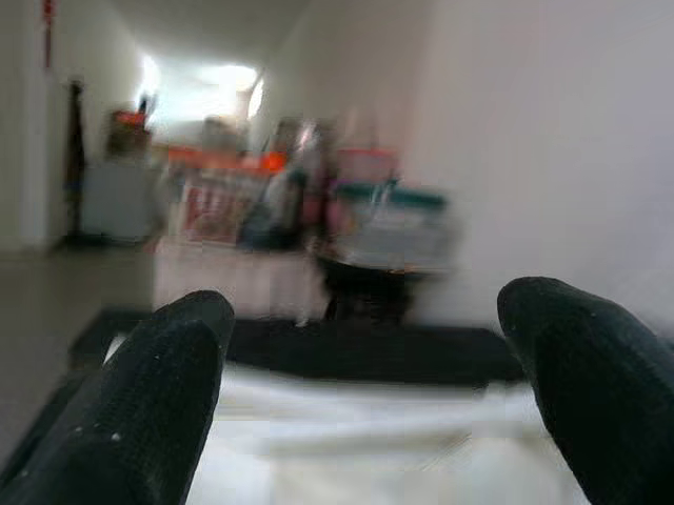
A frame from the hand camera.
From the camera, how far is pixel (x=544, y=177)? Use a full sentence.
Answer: Pixel (x=544, y=177) is at a depth of 91.1 centimeters.
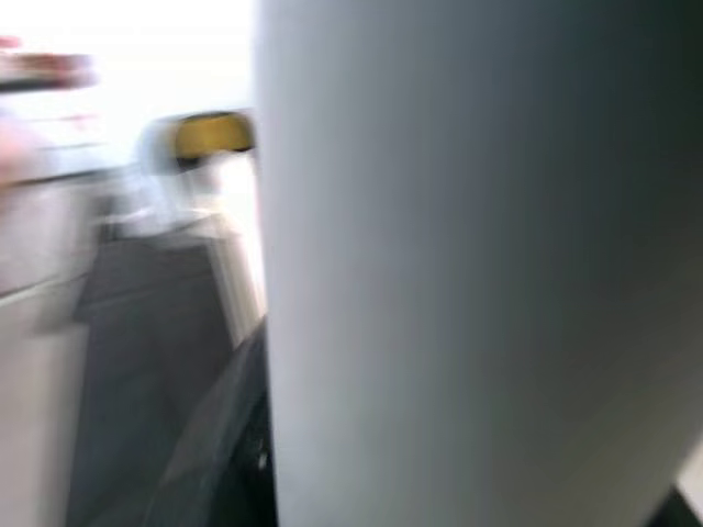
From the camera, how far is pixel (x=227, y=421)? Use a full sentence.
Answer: Pixel (x=227, y=421) is at a depth of 6.6 centimeters.
